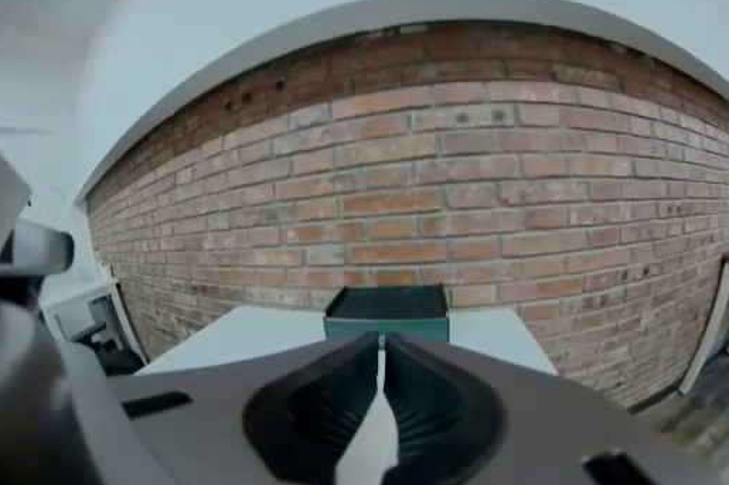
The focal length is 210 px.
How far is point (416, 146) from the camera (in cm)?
45.9
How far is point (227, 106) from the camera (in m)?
0.533
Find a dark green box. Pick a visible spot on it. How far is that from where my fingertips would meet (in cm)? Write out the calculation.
Where the fingertips would meet: at (367, 328), depth ≈ 10.7 cm
Dark green box: at (384, 308), depth ≈ 42.2 cm
Forward = object depth − fingertip depth = 42.2 − 10.7 = 31.5 cm
Right of the fingertips ≈ 1.4 cm
Down from the fingertips ≈ 11.3 cm
Straight-line distance = √(forward² + right² + down²) = √(31.5² + 1.4² + 11.3²) = 33.5 cm
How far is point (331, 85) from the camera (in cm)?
47.0
